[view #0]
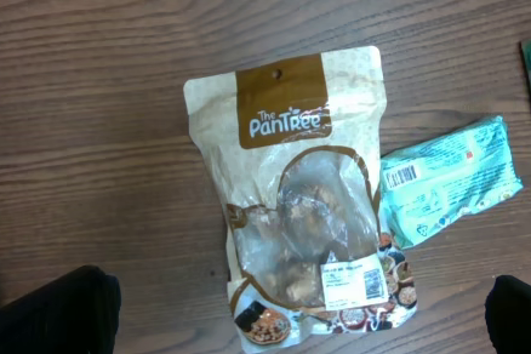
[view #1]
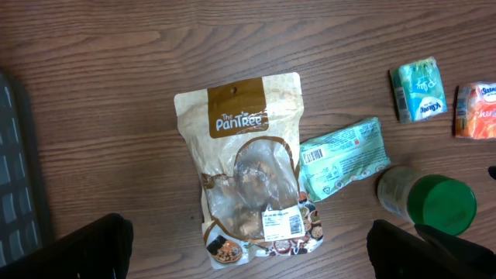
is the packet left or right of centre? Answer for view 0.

Right

